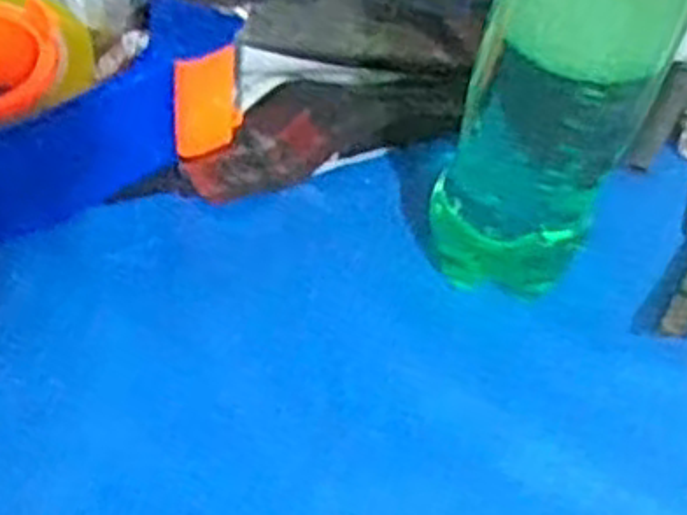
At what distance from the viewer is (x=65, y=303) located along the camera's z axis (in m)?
0.454

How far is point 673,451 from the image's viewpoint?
437 mm

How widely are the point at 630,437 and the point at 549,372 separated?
0.136 ft

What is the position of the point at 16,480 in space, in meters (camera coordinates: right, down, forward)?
(-0.122, 0.084, 0.401)

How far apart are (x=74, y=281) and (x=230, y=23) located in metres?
0.130

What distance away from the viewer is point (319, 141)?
0.514 meters

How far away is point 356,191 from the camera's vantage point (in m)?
0.506

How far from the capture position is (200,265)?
47.7 centimetres

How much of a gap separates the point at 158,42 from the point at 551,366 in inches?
8.19

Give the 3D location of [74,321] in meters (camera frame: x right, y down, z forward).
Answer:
(-0.111, 0.026, 0.451)

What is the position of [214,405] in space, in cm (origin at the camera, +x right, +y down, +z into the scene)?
(-5.1, 5.9, 43.7)

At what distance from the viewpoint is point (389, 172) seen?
0.512 metres

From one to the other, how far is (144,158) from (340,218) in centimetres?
9.0

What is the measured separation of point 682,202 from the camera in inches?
20.59

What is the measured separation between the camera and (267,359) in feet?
1.483

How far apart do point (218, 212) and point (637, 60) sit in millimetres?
190

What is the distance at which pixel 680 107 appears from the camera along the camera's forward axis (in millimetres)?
540

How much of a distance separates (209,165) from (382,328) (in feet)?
0.363
